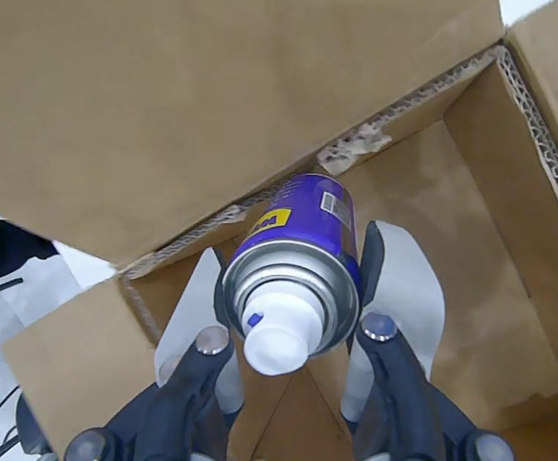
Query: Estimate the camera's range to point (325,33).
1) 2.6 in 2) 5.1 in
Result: 2
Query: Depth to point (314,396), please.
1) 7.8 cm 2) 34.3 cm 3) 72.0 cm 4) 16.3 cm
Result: 2
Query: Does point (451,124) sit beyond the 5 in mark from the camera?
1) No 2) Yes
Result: 2
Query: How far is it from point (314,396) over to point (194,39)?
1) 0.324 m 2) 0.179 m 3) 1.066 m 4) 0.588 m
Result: 1
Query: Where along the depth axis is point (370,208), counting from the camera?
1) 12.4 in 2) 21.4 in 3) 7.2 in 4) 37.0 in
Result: 1
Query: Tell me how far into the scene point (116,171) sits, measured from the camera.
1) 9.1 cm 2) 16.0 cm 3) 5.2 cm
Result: 2
